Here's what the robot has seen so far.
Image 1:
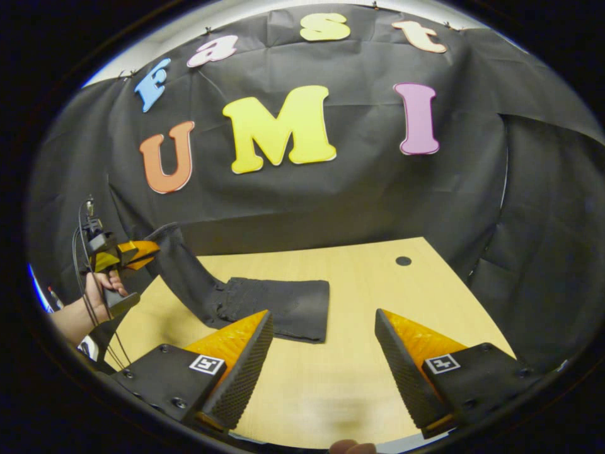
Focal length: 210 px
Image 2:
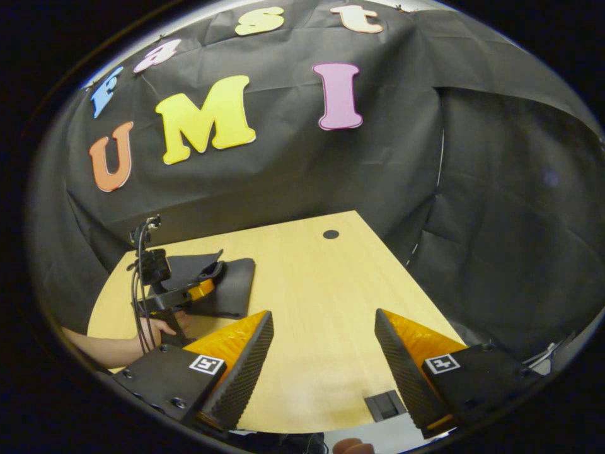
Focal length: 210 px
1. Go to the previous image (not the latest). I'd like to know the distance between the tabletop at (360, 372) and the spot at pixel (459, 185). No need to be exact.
77 centimeters
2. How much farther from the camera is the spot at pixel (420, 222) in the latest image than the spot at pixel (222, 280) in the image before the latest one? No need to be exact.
20 centimeters
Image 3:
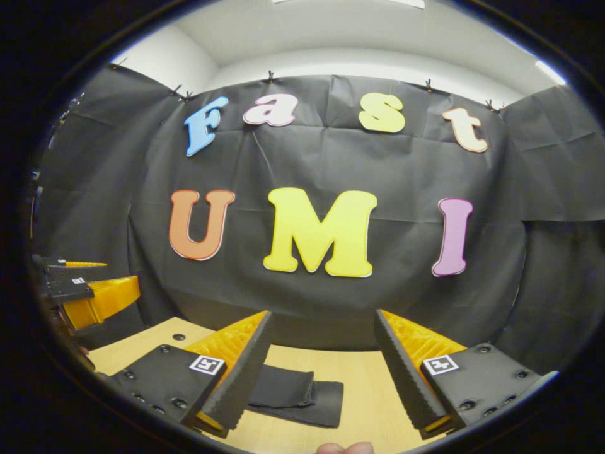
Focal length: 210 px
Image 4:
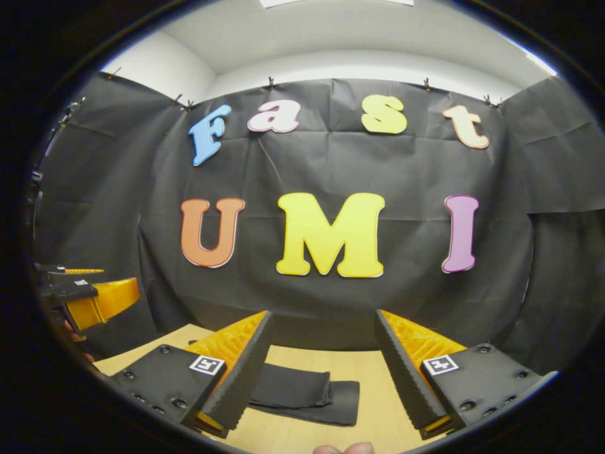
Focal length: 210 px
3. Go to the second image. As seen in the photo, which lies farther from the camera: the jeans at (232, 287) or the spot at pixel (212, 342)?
the jeans at (232, 287)
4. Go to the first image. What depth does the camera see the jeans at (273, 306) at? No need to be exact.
47 centimeters
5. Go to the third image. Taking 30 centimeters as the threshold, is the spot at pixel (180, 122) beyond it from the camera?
yes
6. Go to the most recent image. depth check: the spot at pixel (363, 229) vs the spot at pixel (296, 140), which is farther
the spot at pixel (296, 140)
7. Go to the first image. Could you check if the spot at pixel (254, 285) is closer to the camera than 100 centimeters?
yes
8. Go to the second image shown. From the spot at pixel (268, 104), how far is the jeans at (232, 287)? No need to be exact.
64 centimeters
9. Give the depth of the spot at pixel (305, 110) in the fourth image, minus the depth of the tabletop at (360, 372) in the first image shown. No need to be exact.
49 centimeters
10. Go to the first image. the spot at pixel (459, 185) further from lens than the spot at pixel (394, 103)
yes
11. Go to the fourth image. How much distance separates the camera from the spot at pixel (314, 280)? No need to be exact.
64 centimeters
